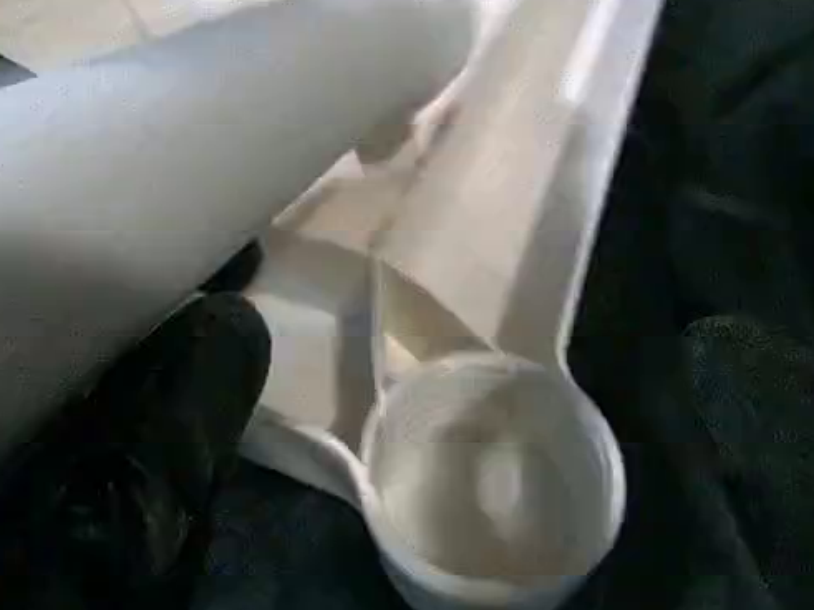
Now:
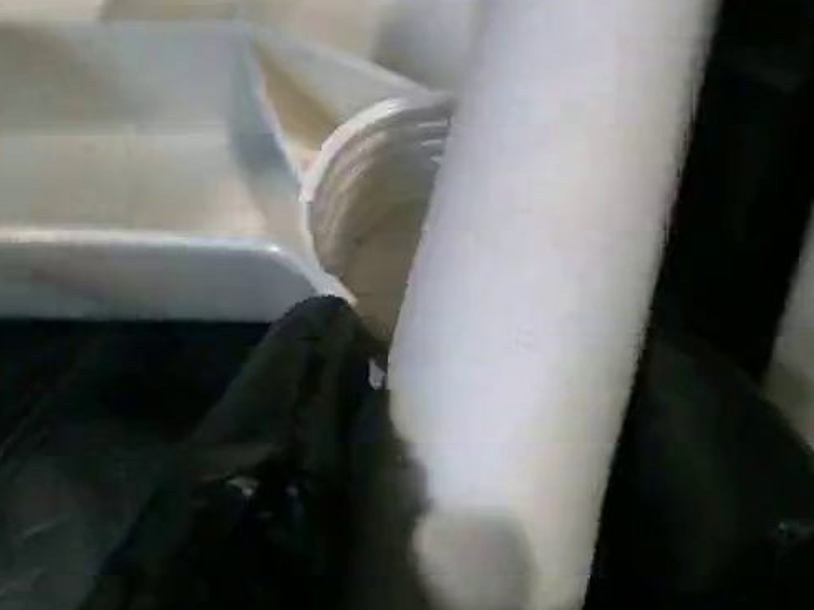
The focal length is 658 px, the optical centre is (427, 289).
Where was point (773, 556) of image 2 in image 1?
on the gripper
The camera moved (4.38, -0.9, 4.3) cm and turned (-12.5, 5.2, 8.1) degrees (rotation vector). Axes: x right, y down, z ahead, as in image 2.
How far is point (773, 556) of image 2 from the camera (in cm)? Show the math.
Same point in image 1: it moves with the camera, so can't triangulate
Depth ~ 6.4 cm
